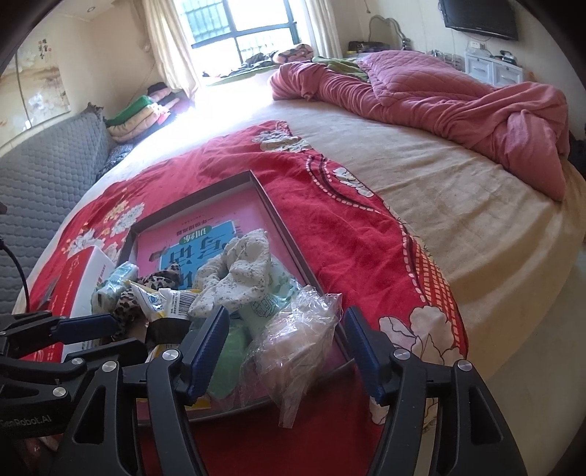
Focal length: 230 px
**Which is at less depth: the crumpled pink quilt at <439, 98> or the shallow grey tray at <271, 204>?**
The shallow grey tray.

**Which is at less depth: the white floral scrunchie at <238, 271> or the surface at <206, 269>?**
The white floral scrunchie at <238, 271>.

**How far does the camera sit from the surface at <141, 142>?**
128.7 centimeters.

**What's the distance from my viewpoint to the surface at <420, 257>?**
17.8 centimeters, roughly.

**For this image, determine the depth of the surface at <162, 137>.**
Estimated at 107.9 centimeters.

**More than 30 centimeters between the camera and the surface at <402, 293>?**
no

